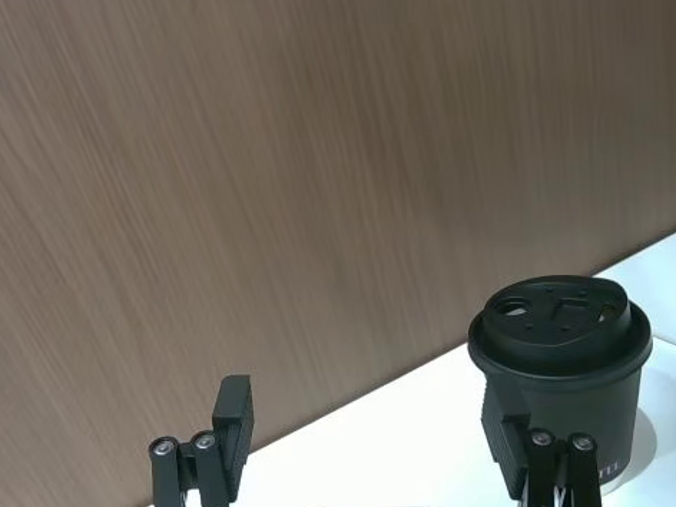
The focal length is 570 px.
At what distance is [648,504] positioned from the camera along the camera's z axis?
0.939 ft

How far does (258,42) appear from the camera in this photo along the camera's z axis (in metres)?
0.343

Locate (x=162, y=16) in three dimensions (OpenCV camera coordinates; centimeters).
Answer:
(-9.7, -13.1, 31.8)

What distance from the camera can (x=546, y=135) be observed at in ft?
1.478

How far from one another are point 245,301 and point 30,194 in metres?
0.143

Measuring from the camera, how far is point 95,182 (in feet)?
1.071

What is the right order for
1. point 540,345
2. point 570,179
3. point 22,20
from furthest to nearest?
point 570,179 > point 22,20 > point 540,345

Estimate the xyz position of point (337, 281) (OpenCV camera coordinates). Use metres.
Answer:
(0.000, 0.020, 0.408)

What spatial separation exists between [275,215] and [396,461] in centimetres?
18.3

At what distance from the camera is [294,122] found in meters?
0.365

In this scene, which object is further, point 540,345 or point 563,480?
point 540,345

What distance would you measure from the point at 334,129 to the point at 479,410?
21.8cm

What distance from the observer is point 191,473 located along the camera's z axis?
0.152 meters

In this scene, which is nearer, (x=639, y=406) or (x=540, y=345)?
(x=540, y=345)

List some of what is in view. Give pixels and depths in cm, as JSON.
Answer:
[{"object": "cup", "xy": [563, 377], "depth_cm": 25.6}]

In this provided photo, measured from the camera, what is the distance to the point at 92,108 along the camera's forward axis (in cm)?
31.6

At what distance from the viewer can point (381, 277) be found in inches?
16.63

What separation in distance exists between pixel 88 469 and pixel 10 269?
144 millimetres
